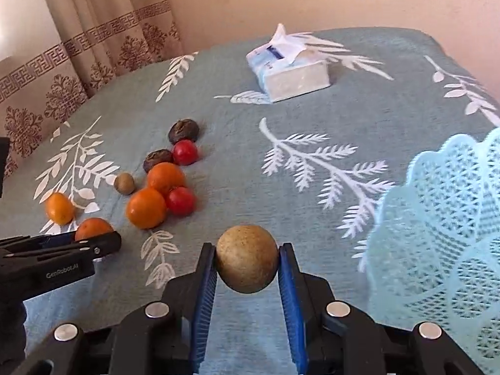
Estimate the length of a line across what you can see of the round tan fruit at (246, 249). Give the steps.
Actual size ≈ 2.8 cm
Endpoints: (245, 225), (249, 293)
Size in pixels = √((249 − 245)² + (293 − 225)²) = 68 px
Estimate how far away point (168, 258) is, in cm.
25.0
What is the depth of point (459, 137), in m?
0.180
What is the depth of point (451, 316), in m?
0.142
